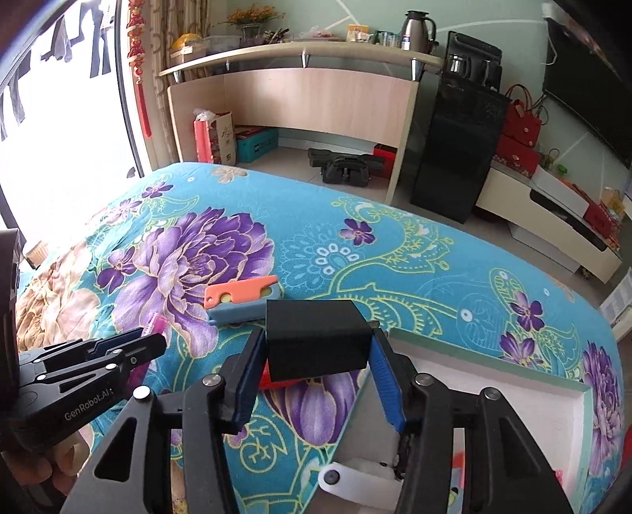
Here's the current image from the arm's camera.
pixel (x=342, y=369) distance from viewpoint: 11.3 cm
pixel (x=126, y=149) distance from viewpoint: 108.6 cm
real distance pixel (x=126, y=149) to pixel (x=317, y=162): 128.5 cm
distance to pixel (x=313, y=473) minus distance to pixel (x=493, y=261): -13.8 cm
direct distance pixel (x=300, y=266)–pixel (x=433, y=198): 108.6 cm
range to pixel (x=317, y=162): 115.1 cm
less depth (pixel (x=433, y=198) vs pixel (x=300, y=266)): Pixel (x=300, y=266)
